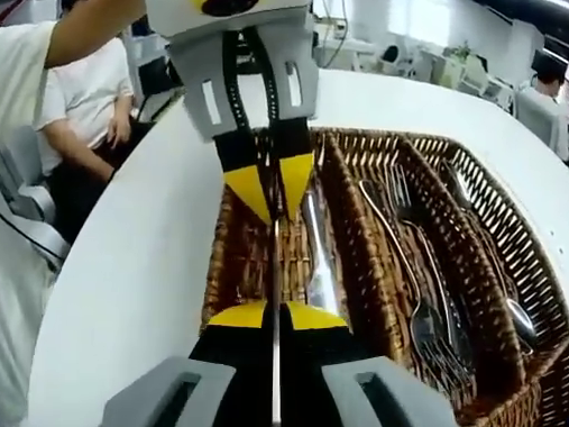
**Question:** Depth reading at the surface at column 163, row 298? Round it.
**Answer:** About 17 cm.

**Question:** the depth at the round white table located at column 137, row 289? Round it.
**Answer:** About 17 cm.

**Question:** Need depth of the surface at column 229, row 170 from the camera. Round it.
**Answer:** About 13 cm.

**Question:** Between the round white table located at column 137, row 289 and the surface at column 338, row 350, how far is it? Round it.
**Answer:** About 18 cm.

